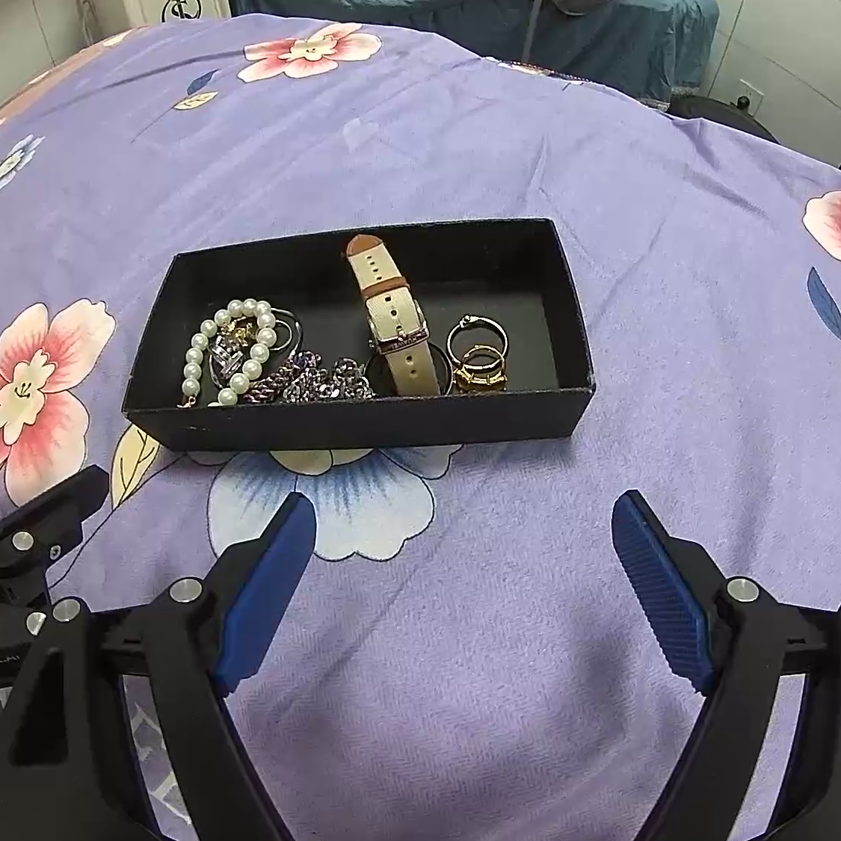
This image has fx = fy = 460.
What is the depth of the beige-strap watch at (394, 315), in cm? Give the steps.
Actual size ≈ 1.9 cm
Edges: (368, 324), (420, 307)
Size in pixels = √((420 − 368)² + (324 − 307)²) = 55 px
Depth = focal length × actual size / size in pixels = 460 × 1.9 / 55 = 15.9 cm
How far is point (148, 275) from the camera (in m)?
0.241
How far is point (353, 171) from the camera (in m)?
0.292
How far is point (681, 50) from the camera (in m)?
0.719
